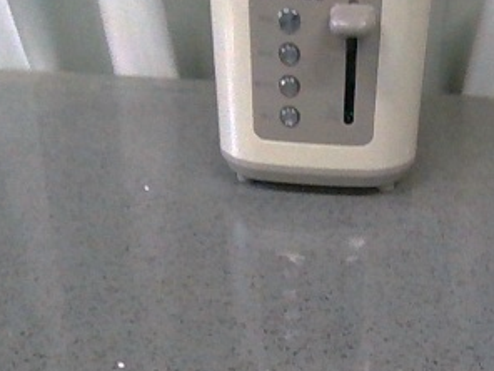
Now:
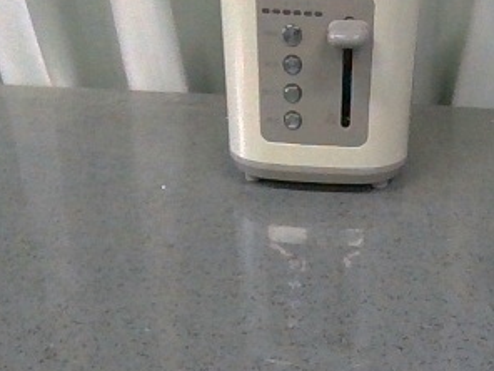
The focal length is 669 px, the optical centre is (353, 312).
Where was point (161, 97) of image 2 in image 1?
[147, 83]
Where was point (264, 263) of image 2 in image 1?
[256, 281]
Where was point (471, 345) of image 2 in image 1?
out of view
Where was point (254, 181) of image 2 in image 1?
[247, 182]
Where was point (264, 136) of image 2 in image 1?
[258, 133]
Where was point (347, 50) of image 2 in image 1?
[352, 40]
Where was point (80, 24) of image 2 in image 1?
[61, 2]
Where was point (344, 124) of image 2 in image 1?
[347, 121]
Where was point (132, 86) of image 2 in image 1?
[117, 70]
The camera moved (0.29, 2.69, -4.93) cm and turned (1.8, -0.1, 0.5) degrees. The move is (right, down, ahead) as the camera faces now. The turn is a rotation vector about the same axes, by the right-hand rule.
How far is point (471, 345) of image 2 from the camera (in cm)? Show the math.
In image 1: out of view, so can't triangulate
Depth ≈ 38.0 cm
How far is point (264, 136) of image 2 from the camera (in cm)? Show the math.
In image 1: (258, 133)
Lens distortion: small
With the camera's turn undone = (258, 133) rotated by (-1.8, 0.1, -0.5) degrees = (258, 156)
Parallax in y = 156 - 136 = 20 px
Pixels from centre = 156 - 312 = -156 px
Depth = (focal length × move down - pixels from centre × move ahead) / parallax = (669 × 2.69 - (-156) × (-4.93)) / 20 = (1799.61 - 769.08) / 20 = 1030.53 / 20 = 51.5 cm
